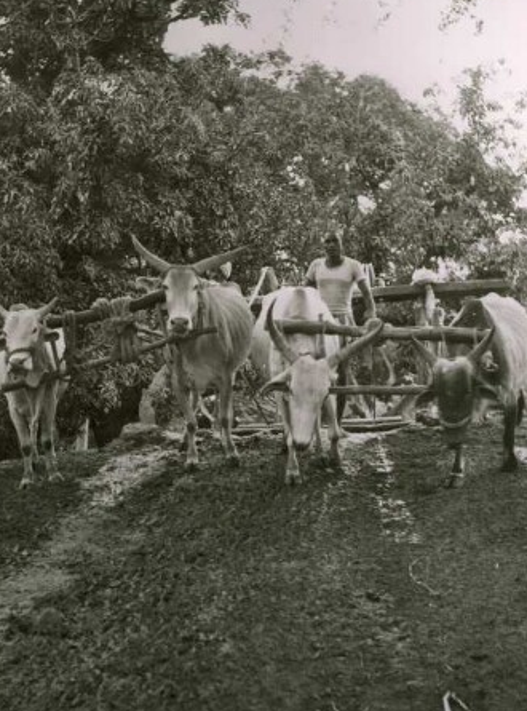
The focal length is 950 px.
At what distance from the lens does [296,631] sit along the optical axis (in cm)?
556

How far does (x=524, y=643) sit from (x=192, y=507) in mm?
3564

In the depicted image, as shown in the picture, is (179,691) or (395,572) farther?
(395,572)

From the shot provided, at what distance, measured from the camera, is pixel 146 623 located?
5.78m

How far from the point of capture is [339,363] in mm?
8669

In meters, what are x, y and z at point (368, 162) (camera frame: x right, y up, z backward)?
(1.98, 3.66, -18.04)

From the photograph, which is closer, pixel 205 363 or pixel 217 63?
pixel 205 363

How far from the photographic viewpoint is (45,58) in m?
13.5

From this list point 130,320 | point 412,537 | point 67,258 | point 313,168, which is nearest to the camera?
point 412,537

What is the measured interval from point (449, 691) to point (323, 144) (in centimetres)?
1324

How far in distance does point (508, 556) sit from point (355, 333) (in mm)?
2747

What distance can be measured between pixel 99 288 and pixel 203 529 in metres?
6.64

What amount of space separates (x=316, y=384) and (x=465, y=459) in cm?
210

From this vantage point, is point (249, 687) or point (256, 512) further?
point (256, 512)

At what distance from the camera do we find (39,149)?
12614mm

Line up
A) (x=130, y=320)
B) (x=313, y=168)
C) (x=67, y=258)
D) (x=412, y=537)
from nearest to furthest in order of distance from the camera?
(x=412, y=537)
(x=130, y=320)
(x=67, y=258)
(x=313, y=168)

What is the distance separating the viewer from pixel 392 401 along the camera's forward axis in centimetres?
1706

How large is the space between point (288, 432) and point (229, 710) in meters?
4.25

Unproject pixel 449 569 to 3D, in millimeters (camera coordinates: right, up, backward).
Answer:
(1298, -1493, -6555)

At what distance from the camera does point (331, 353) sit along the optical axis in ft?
29.4

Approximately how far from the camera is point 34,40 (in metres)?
13.1

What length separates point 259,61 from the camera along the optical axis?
1601 cm

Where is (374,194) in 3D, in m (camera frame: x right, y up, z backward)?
(2.11, 3.06, -18.06)
